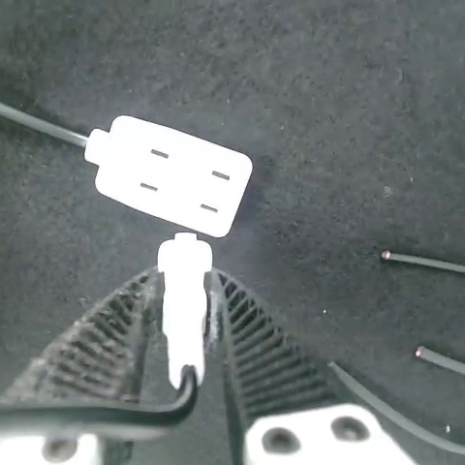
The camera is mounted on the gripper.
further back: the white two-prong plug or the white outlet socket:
The white outlet socket
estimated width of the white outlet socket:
31 mm
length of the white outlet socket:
57 mm
